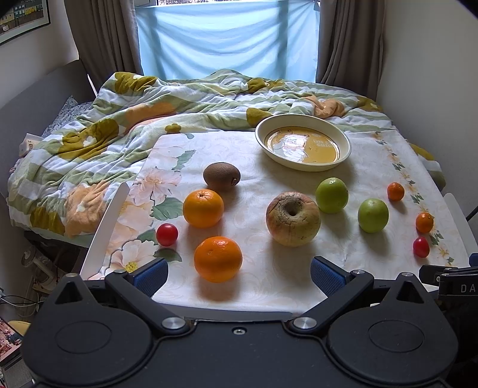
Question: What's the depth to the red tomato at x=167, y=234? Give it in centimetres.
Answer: About 29.1 centimetres.

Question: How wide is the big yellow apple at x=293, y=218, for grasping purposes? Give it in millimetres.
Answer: My estimate is 69 millimetres.

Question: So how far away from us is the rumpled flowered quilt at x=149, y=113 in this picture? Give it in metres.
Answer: Maybe 0.877 metres.

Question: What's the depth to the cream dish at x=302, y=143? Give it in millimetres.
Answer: That's 446 millimetres.

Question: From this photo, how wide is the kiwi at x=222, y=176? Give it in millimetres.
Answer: 55 millimetres wide.

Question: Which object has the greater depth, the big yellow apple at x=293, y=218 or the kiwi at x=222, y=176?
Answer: That would be the kiwi.

